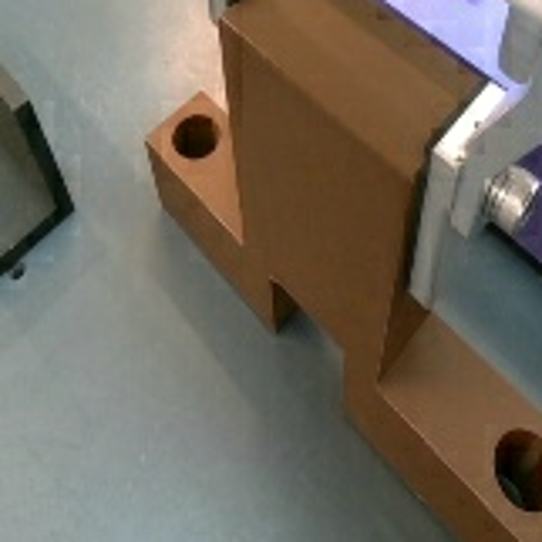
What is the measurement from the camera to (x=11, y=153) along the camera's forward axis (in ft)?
0.796

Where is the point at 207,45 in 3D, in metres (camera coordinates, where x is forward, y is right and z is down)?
(0.283, -0.033, -0.089)

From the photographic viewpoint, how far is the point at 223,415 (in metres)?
0.196

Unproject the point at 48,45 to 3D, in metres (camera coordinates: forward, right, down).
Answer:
(0.289, -0.117, -0.089)

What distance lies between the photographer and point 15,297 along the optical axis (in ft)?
0.729

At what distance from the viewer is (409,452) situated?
167mm

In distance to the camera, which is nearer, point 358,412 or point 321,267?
point 321,267

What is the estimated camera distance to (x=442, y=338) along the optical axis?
0.565 feet

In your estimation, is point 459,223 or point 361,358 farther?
point 361,358

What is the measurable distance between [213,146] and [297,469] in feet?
0.361

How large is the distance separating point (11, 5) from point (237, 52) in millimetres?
228

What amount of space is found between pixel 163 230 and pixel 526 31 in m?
0.171

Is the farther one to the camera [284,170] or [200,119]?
[200,119]

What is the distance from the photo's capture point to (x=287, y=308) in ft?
0.672

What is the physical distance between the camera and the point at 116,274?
225 mm

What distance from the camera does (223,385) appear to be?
201mm

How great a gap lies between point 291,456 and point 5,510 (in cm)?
9.9

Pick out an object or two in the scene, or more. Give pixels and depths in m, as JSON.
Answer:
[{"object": "grey floor", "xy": [129, 533], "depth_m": 0.180}]
